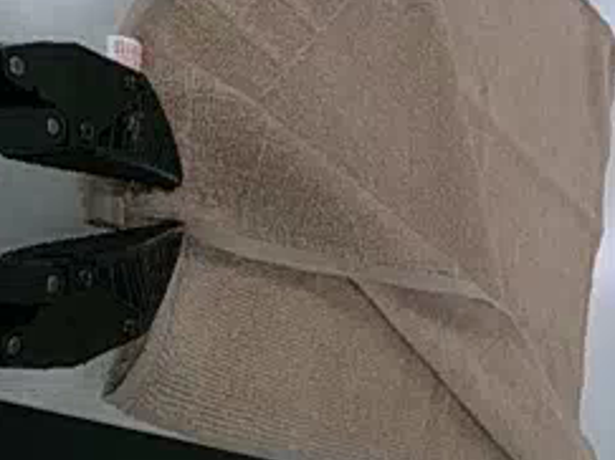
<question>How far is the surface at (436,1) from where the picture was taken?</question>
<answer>about 35 centimeters</answer>
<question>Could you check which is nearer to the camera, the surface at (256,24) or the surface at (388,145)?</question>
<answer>the surface at (256,24)</answer>
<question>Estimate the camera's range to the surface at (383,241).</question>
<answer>about 30 centimeters</answer>
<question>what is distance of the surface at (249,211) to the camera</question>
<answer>about 27 centimeters</answer>
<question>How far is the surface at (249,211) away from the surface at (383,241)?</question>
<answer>about 8 centimeters</answer>
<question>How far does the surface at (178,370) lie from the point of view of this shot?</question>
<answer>about 25 centimeters</answer>
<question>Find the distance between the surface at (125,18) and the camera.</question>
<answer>about 24 centimeters</answer>
